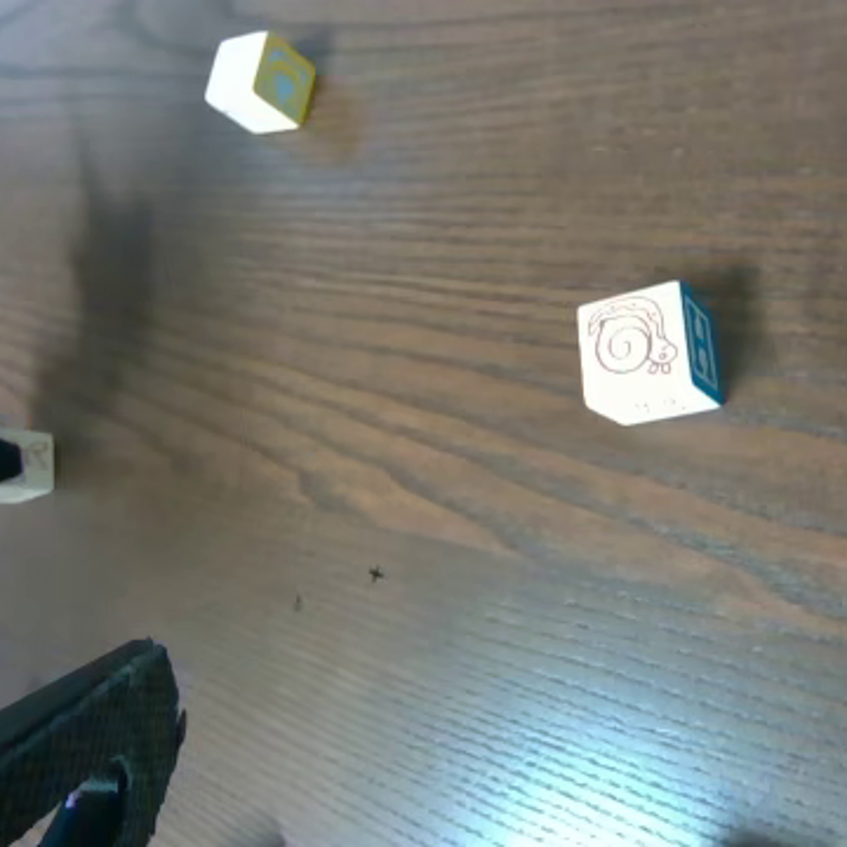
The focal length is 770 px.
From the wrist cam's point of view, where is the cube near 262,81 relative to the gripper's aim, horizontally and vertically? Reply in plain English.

117 mm to the left and 69 mm up in the gripper's frame.

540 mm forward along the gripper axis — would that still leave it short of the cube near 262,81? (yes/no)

no

